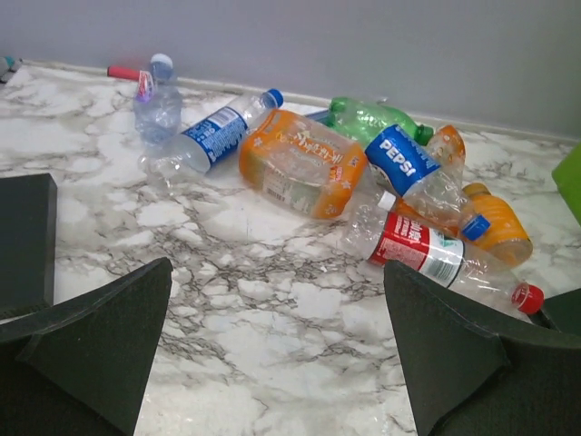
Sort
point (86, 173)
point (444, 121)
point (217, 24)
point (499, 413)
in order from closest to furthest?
1. point (499, 413)
2. point (86, 173)
3. point (217, 24)
4. point (444, 121)

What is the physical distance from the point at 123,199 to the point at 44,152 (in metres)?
0.131

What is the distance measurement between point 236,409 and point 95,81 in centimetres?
51.5

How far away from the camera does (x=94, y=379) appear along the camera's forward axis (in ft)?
0.303

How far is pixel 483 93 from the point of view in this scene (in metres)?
0.601

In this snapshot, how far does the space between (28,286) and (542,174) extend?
72.3cm

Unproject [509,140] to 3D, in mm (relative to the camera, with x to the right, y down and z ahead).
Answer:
(386, -146, 629)

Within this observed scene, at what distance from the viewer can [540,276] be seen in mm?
460

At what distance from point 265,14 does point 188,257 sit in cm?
36.7

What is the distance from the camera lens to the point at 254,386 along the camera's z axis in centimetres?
33.2

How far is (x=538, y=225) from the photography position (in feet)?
1.685

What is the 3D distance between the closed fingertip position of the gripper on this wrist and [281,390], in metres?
0.231

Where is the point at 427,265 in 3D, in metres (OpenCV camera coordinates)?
(0.143, 0.046, 0.381)

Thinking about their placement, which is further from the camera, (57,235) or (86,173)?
(86,173)

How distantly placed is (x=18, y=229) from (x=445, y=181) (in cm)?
47.7

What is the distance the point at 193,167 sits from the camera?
1.436 ft

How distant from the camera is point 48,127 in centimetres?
47.5

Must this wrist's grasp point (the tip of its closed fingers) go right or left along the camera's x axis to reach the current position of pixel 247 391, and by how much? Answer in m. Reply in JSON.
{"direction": "left", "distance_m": 0.036}

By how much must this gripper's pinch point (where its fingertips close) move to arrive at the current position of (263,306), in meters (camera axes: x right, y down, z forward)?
(-0.025, 0.070, 0.229)

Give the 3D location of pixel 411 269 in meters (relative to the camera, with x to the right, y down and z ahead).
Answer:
(0.042, 0.017, 0.126)

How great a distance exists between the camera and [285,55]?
1.840 ft

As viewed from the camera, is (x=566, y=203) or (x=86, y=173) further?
(x=566, y=203)

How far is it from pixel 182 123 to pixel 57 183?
18.3 cm

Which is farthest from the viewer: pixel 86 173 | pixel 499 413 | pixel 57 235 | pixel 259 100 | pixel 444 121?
pixel 444 121

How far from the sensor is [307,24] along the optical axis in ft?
1.713

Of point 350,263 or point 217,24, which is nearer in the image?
point 350,263

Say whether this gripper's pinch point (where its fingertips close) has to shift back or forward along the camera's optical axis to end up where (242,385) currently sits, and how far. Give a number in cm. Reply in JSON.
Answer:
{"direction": "forward", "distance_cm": 18.1}
